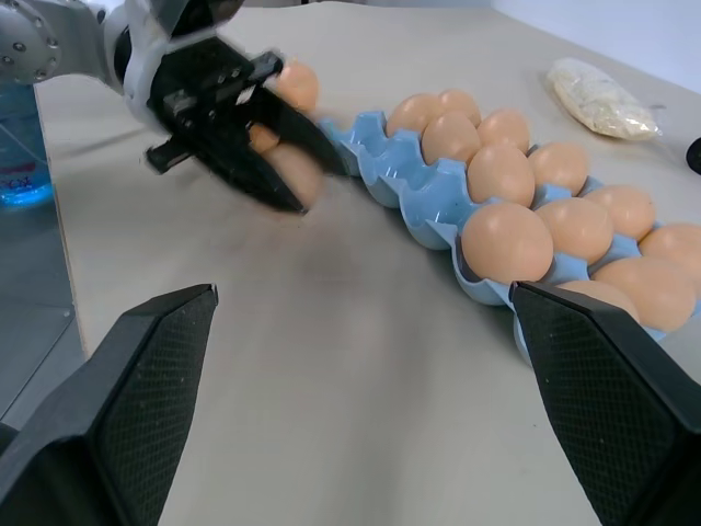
the spot at pixel (605,387) depth estimate = 69 millimetres.
depth reading for the spot at pixel (542,159) = 285 millimetres.
estimated 3D distance, the spot at pixel (127,153) to the spot at pixel (335,489) = 255 millimetres.
estimated depth of the spot at pixel (397,261) = 251 millimetres.
distance between the spot at pixel (129,236) and the spot at pixel (605,387) = 234 millimetres.
